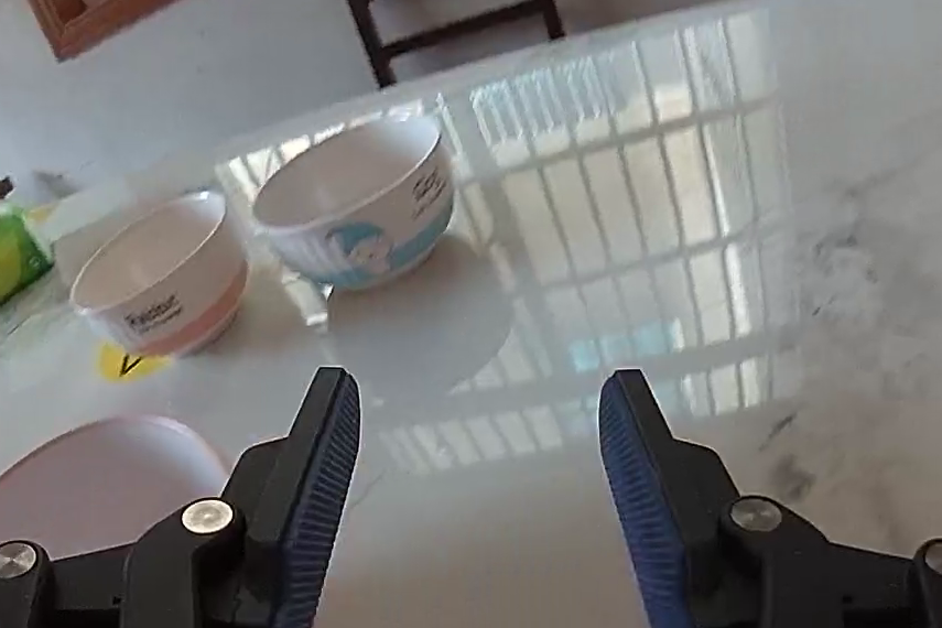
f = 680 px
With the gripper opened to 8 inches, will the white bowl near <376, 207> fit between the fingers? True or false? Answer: True
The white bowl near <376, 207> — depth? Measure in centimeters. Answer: Approx. 31.4 centimeters
